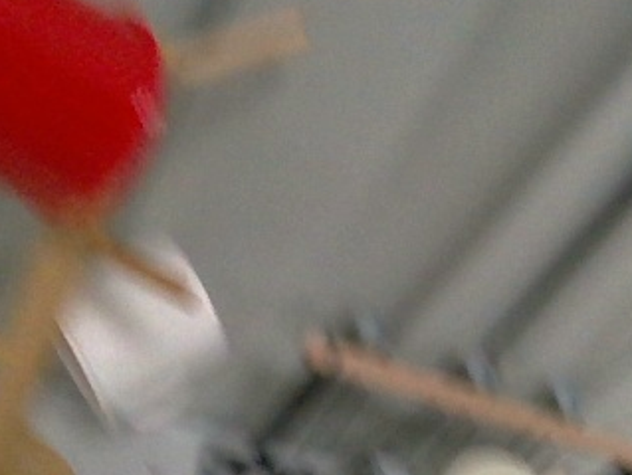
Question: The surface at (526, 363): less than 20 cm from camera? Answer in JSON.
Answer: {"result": false}

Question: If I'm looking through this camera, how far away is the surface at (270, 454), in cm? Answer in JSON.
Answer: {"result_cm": 51.5}

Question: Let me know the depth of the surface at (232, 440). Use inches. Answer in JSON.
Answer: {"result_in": 20.2}

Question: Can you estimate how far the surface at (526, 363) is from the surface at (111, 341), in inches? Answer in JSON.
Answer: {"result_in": 9.6}

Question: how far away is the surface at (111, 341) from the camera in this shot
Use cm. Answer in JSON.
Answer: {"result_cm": 34.5}

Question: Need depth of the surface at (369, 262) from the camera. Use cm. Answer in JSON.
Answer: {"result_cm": 43.7}

